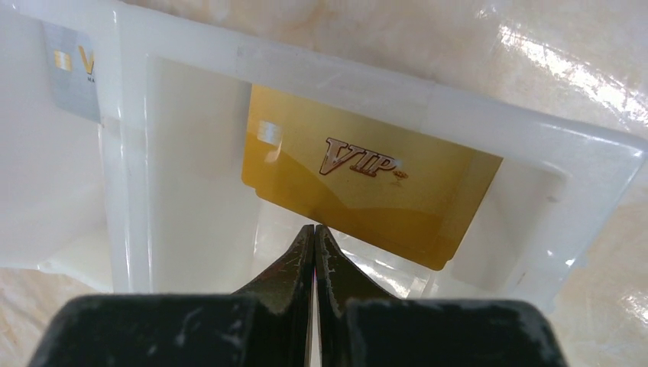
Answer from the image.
Tell me the depth offset from the point at column 280, row 165 to the point at column 254, row 262. Answer in centimetres. Roughly is fine.

by 7 centimetres

How far is the point at column 420, row 157 from me, looking through this camera, in centimetres? Roughly is fine.

I'd say 11 centimetres.

What's the as-the-crow-flies distance from the point at column 507, row 306 to the point at column 32, row 152, in centimetres? Roughly is fine.

It comes to 23 centimetres.

Range to the point at column 507, row 306, in centimetres? Roughly is fine.

It's 3 centimetres away.

The point at column 32, row 152 — depth, in centimetres? Roughly is fine.

Somewhere near 18 centimetres.

depth of the point at column 213, row 283
Answer in centimetres. Roughly is fine.

The camera is 16 centimetres from the point at column 213, row 283.

